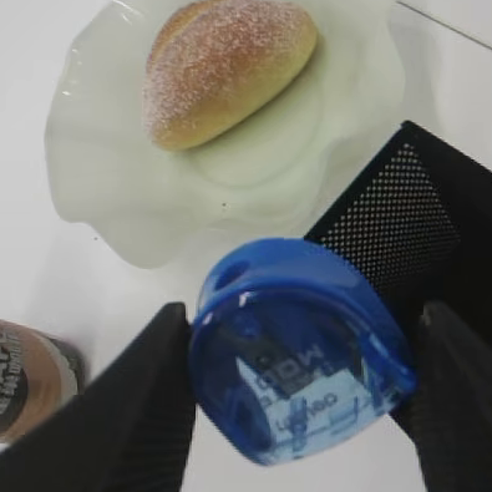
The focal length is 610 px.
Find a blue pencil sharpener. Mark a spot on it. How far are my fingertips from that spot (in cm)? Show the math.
Where the fingertips would meet: pixel (300, 320), depth ≈ 12.1 cm
Blue pencil sharpener: pixel (299, 359), depth ≈ 10.8 cm
Forward = object depth - fingertip depth = 10.8 - 12.1 = -1.3 cm
Right of the fingertips ≈ 0.0 cm
Down from the fingertips ≈ 0.4 cm
Total distance = sqrt(forward^2 + right^2 + down^2) = sqrt((-1.3)^2 + 0.0^2 + 0.4^2) = 1.4 cm
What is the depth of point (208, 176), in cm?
36.8
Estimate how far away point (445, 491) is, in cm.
10.0
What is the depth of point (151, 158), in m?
0.379
